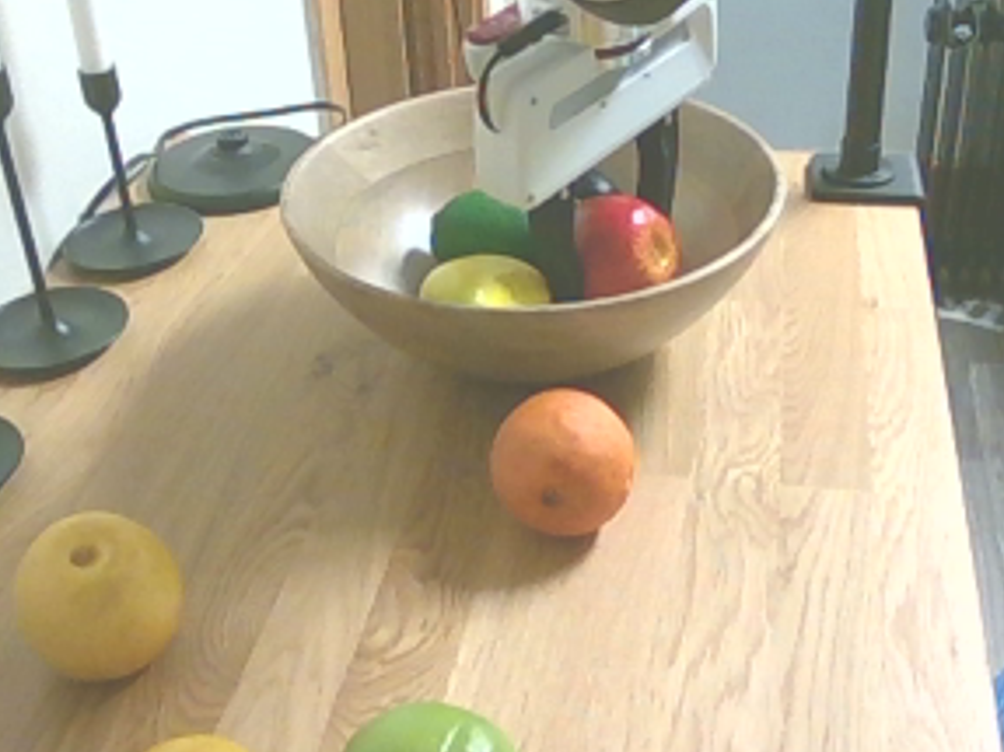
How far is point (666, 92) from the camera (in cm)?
83.6
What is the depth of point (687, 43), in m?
0.839
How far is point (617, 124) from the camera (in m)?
0.806
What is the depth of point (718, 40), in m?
0.859
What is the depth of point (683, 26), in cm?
83.5
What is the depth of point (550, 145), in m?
0.763
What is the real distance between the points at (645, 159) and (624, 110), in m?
0.077
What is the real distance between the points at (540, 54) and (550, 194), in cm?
8.5
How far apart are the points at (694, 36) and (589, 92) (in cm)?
10.2
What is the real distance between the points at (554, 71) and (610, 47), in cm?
4.5
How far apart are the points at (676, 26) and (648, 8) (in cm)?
20.9
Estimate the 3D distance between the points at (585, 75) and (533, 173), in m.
0.064
